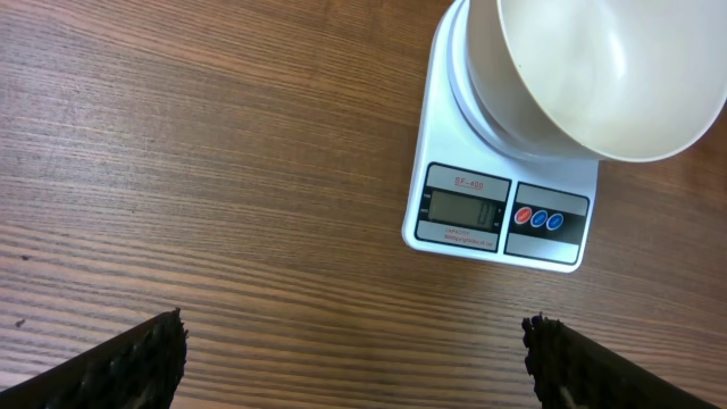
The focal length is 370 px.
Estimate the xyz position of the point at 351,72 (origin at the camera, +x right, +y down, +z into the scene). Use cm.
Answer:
(-1.0, -9.7, 26.8)

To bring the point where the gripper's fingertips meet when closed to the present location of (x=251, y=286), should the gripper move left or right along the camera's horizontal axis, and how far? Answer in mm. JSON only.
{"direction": "left", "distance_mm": 74}

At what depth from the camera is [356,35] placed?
270mm

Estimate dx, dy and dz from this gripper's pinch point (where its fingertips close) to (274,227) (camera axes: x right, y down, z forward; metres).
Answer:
(-0.060, -0.019, 0.154)

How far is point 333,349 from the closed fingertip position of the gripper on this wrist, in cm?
17.4

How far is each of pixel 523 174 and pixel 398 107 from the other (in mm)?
105

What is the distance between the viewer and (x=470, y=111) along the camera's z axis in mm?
250

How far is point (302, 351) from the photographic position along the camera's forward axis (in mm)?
250

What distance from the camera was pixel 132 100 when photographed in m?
0.231

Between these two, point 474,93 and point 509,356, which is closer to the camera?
point 474,93

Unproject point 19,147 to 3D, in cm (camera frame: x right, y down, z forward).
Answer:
(-20.3, -3.4, 21.5)

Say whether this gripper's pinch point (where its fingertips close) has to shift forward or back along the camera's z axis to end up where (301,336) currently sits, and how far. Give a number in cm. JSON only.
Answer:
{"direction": "forward", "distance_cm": 15.5}

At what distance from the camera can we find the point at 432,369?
0.273 m

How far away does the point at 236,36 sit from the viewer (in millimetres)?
249

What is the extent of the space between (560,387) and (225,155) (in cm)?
22.3

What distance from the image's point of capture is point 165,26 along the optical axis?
0.780 feet

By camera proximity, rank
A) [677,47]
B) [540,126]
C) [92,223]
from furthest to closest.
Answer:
[677,47] → [92,223] → [540,126]

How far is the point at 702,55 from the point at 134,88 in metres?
0.361

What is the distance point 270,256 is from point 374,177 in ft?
0.297

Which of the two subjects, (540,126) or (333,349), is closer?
(540,126)

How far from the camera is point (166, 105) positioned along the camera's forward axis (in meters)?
0.236

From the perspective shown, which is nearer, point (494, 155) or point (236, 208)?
point (236, 208)

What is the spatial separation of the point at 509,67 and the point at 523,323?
203mm

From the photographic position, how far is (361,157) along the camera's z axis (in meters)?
0.266

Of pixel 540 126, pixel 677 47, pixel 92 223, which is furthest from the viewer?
pixel 677 47

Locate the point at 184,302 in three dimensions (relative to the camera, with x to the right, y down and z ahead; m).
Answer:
(-0.115, 0.062, 0.233)

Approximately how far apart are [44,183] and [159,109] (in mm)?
78
